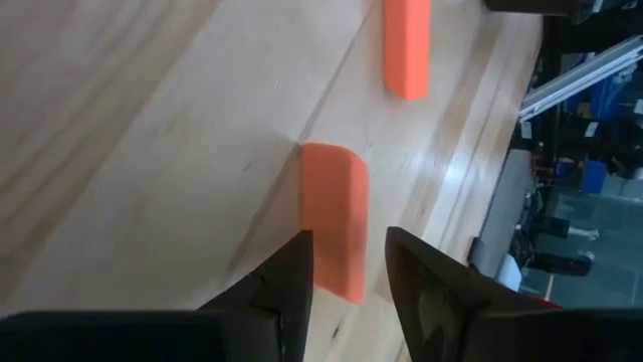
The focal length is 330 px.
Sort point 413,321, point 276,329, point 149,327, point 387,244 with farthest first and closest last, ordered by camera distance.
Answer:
point 387,244
point 413,321
point 276,329
point 149,327

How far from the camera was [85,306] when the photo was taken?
0.074 m

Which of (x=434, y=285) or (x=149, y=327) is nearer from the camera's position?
(x=149, y=327)

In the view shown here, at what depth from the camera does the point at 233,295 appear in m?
0.063

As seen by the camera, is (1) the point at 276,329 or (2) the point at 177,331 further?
(1) the point at 276,329

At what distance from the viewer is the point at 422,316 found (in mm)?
78

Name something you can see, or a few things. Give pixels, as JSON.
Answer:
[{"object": "worktop", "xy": [151, 151]}]

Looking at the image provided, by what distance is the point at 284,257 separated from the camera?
8.1cm

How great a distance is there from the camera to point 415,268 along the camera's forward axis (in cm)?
8.1

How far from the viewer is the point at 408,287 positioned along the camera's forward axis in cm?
8.6

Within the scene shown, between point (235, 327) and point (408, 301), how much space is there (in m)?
0.061

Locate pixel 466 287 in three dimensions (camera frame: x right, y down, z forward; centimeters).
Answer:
(2.9, 2.1, 6.6)

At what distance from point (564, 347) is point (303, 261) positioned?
5.4 centimetres

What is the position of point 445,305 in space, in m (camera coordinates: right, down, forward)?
(0.025, 0.025, 0.067)

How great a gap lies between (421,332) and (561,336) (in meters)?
0.043

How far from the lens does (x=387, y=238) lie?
0.339ft

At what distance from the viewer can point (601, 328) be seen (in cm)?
3.5
